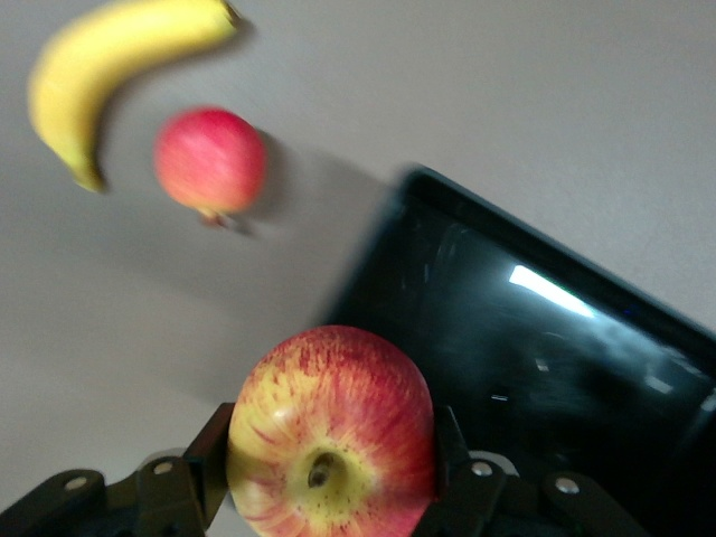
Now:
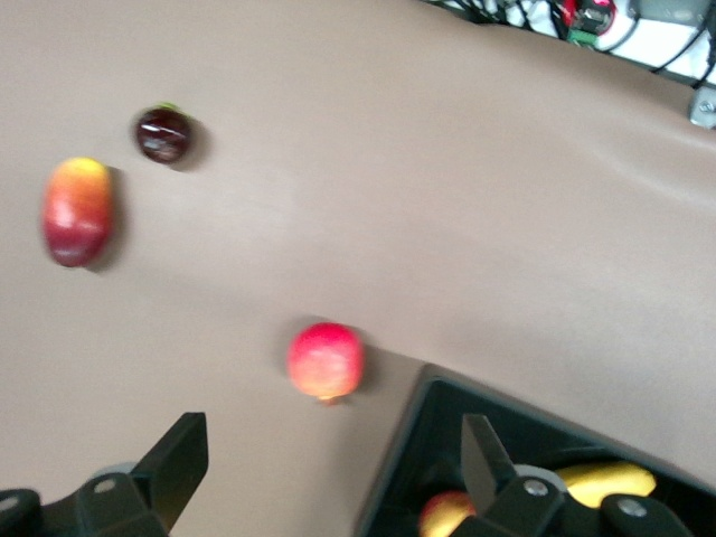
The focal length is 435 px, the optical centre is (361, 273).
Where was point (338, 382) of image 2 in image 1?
[214, 185]
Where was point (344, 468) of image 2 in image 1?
[236, 316]
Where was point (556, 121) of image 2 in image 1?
out of view
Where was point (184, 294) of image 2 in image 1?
[23, 60]
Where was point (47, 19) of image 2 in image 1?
out of view
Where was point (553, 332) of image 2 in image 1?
[526, 164]
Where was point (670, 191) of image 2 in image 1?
out of view
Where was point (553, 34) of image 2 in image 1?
out of view
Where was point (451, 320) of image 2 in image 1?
[392, 133]
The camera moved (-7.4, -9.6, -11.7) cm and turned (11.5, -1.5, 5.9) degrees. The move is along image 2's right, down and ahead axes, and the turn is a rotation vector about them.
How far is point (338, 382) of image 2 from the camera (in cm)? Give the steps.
Same point in image 1: (214, 185)
Lens distortion: small
With the camera's turn undone = (214, 185) rotated by (-11.5, 1.5, -5.9) degrees = (225, 288)
Shift in x = 225 - 338 = -113 px
Pixels from centre = 225 - 361 = -136 px
Depth = (focal length * move right - pixels from centre * move ahead) / shift = (435 * (-7.4) - (-136) * (-11.7)) / (-113) = (-3219 - 1591.2) / (-113) = -4810.2 / (-113) = 42.6 cm
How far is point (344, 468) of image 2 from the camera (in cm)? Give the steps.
Same point in image 1: (236, 316)
Lens distortion: small
With the camera's turn undone = (236, 316) rotated by (-11.5, 1.5, -5.9) degrees = (253, 419)
Shift in x = 253 - 344 = -91 px
Pixels from centre = 253 - 361 = -108 px
Depth = (focal length * move right - pixels from centre * move ahead) / shift = (435 * (-7.4) - (-108) * (-11.7)) / (-91) = (-3219 - 1263.6) / (-91) = -4482.6 / (-91) = 49.3 cm
